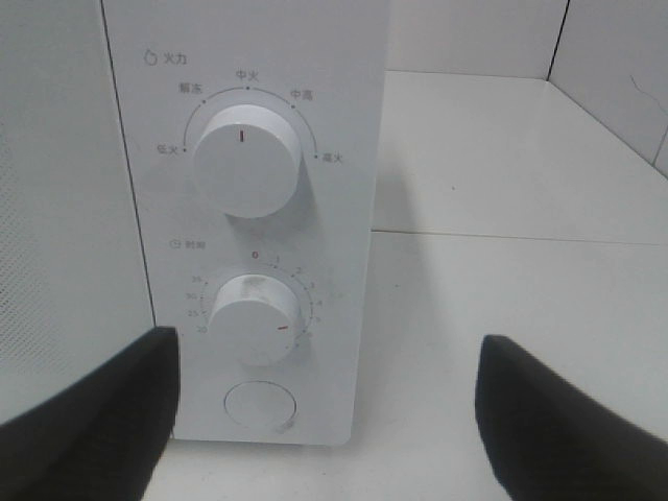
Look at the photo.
Between the spot at (641,374) and the round button seen at (259,405), the one more in the foreground is the round button seen at (259,405).
Between the spot at (509,278) and the spot at (358,398), the one more in the foreground is the spot at (358,398).
Between the spot at (125,148) and the spot at (556,459), the one more in the foreground is the spot at (556,459).
Between the spot at (589,323) and the spot at (423,257), the one more in the foreground is the spot at (589,323).
A straight line from the round button seen at (259,405) to the spot at (358,398) would be nine centimetres long.
